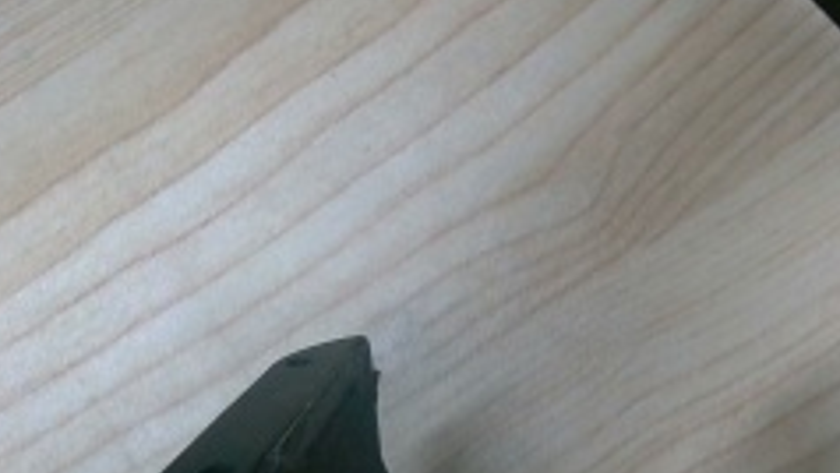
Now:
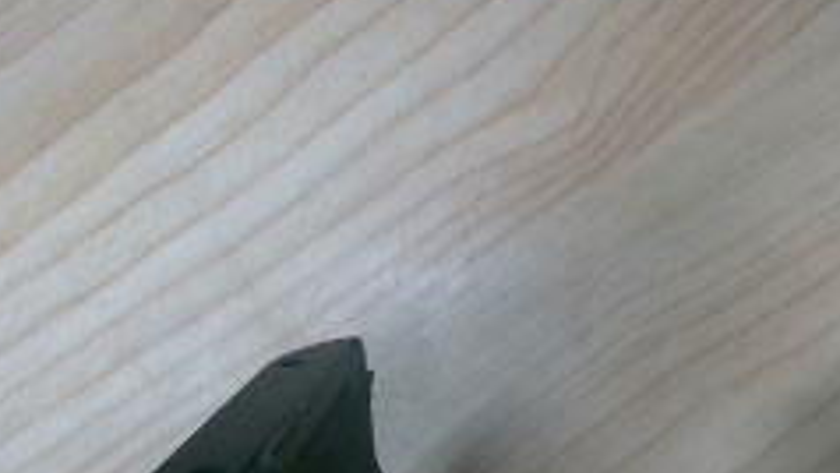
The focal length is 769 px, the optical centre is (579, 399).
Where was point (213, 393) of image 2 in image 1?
out of view
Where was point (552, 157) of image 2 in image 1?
[564, 243]
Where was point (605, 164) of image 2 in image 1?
[619, 253]
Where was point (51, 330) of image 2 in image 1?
[25, 405]
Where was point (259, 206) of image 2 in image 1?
[255, 281]
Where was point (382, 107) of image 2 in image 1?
[388, 182]
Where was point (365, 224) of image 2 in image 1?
[367, 305]
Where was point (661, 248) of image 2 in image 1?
[676, 344]
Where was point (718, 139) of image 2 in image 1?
[735, 232]
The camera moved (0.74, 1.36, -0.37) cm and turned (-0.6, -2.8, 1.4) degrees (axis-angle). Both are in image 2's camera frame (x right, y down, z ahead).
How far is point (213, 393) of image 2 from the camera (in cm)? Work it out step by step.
Match in image 1: out of view, so can't triangulate
Depth by eye ~ 12.4 cm
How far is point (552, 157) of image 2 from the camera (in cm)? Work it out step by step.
Match in image 1: (564, 243)
Lens distortion: small
With the camera's turn undone = (564, 243) rotated by (0.6, 2.8, -1.4) degrees = (598, 235)
Disparity in y = 235 - 157 = 78 px
Pixels from centre = 235 - 399 = -164 px
Depth = (focal length * move down - pixels from centre * move ahead) / disparity = (769 * 1.36 - (-164) * (-0.37)) / 78 = (1045.84 - 60.68) / 78 = 985.16 / 78 = 12.6 cm
